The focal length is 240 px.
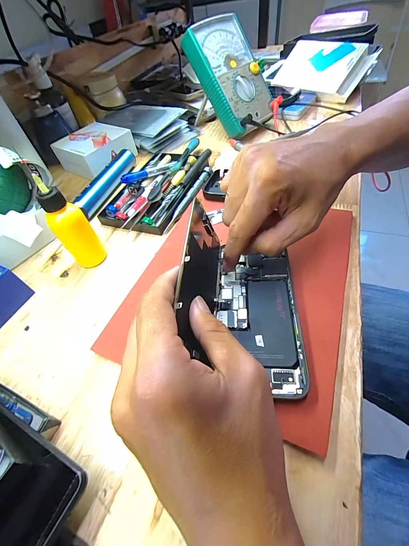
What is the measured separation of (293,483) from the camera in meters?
0.15

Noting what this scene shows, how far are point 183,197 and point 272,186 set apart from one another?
0.19 m

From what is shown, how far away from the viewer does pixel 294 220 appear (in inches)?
7.49

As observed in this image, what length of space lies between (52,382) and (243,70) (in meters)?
0.52

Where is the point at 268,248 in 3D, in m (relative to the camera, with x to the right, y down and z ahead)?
(0.052, -0.020, 0.200)

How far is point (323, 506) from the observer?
142 mm

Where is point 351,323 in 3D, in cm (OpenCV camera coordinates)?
(12.5, 4.3, 20.9)

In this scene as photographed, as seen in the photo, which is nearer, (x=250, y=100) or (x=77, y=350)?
(x=77, y=350)

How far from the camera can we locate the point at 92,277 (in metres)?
0.28

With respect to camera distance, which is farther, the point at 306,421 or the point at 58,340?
the point at 58,340

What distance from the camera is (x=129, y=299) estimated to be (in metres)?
0.24

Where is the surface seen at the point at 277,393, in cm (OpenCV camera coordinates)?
(5.1, 8.3, 17.0)

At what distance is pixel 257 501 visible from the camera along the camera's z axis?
0.313ft

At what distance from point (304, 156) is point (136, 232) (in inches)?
8.50

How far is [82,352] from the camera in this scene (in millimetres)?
222

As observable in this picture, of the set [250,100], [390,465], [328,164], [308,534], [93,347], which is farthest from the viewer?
[250,100]

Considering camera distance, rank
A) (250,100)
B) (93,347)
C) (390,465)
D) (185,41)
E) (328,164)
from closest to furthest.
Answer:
(328,164), (93,347), (390,465), (185,41), (250,100)

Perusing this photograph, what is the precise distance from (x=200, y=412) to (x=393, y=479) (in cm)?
30.0

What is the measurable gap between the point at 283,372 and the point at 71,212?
0.24m

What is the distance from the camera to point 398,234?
130.5cm

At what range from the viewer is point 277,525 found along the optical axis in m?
0.09

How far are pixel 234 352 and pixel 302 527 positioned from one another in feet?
0.35
